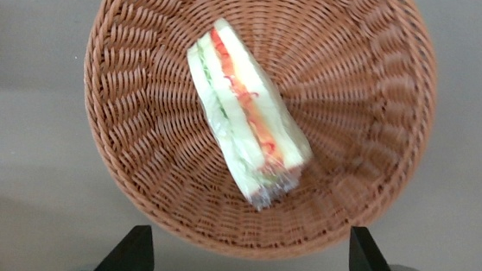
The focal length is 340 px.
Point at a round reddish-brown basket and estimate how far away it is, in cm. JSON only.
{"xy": [325, 16], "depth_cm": 30.2}
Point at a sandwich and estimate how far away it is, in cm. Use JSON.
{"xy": [265, 149], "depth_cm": 22.0}
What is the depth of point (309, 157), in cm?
23.2
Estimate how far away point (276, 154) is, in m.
0.217
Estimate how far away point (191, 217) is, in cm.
31.9
